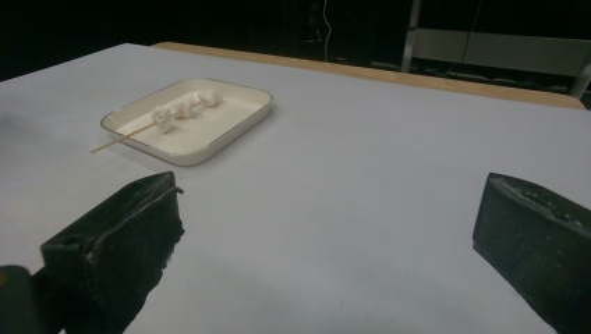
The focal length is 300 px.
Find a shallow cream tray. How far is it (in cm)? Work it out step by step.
Pixel: (200, 135)
Opposite edges: (134, 147), (259, 90)
Apparent size = sqrt((259 - 134)^2 + (147 - 90)^2) = 137 px
True size ≈ 15.6 cm
Depth = focal length * true size / apparent size = 300 * 15.6 / 137 = 34.2 cm
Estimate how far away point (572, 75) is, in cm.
135.1
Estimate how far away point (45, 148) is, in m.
0.32
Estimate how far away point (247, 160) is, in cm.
28.7
